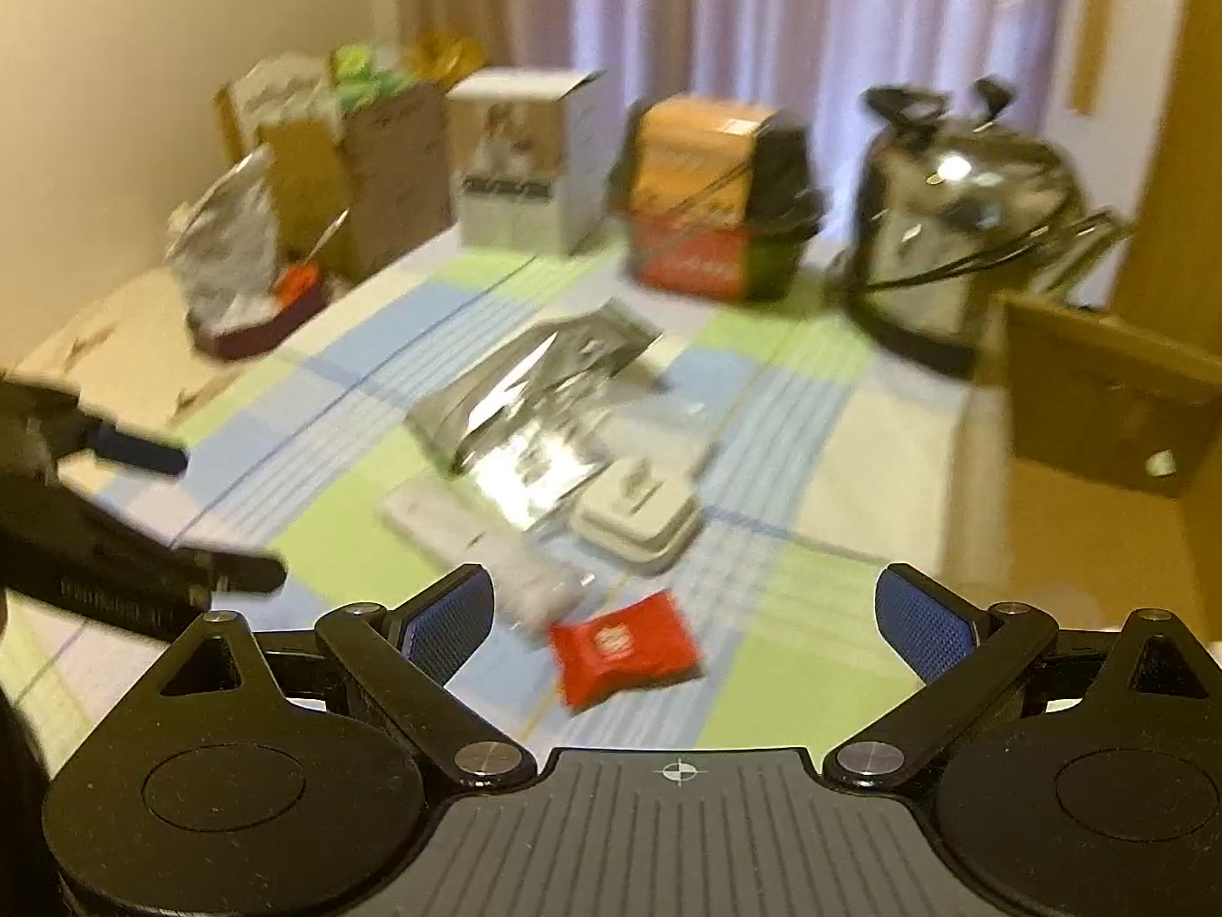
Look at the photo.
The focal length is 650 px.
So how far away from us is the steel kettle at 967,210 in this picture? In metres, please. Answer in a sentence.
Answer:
The steel kettle at 967,210 is at a depth of 0.464 metres.
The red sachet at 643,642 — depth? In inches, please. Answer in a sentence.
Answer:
The camera sees the red sachet at 643,642 at a depth of 12.3 inches.
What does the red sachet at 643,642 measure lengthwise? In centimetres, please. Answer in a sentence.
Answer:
The actual length of the red sachet at 643,642 is close to 6.7 centimetres.
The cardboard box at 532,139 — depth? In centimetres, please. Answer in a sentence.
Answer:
The camera sees the cardboard box at 532,139 at a depth of 59.6 centimetres.
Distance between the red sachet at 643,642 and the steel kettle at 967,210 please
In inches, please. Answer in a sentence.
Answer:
In the real scene, the red sachet at 643,642 and the steel kettle at 967,210 are separated by 15.8 inches, point to point.
